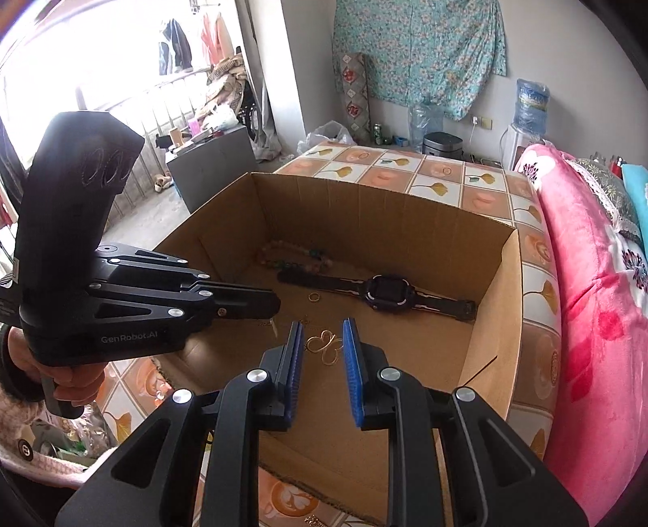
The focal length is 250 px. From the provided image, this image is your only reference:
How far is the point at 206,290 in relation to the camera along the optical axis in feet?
0.417

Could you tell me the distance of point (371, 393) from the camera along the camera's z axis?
0.073 metres

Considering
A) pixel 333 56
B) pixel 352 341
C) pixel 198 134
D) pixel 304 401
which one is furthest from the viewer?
pixel 333 56

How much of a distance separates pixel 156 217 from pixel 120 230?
433 millimetres

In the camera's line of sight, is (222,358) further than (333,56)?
No

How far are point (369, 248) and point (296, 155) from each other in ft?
5.523

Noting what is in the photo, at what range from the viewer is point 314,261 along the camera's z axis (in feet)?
1.026

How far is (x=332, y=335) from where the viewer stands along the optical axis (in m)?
0.242

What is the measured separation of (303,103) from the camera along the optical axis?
1.462 meters

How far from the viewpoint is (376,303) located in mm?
247

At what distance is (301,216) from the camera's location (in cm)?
29.2

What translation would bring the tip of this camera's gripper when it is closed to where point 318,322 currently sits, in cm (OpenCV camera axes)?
(-0.4, 2.0, 12.6)

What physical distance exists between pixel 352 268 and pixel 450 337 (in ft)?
0.458

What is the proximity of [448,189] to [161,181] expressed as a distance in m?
2.375

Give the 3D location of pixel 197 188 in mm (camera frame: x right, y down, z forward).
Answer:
(-773, -501, 1369)

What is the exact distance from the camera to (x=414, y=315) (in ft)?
0.795

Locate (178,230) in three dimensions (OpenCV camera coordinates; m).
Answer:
(-0.145, -0.038, 0.222)

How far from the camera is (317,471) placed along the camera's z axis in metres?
0.151

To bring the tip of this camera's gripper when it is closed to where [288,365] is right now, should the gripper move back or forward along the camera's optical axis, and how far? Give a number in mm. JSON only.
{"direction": "back", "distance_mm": 44}

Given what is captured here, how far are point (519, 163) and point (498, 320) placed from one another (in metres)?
0.710

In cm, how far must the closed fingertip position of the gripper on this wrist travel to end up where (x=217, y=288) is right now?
6.4

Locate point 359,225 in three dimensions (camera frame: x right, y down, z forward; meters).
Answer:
(0.040, -0.045, 0.254)

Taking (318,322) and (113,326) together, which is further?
(318,322)

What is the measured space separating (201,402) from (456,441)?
0.266 feet

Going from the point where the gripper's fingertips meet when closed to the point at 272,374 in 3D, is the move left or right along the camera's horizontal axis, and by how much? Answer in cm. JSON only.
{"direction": "left", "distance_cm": 1.9}

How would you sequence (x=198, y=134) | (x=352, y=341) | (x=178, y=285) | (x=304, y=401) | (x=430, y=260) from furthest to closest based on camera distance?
(x=198, y=134), (x=430, y=260), (x=304, y=401), (x=178, y=285), (x=352, y=341)

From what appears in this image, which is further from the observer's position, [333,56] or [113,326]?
[333,56]
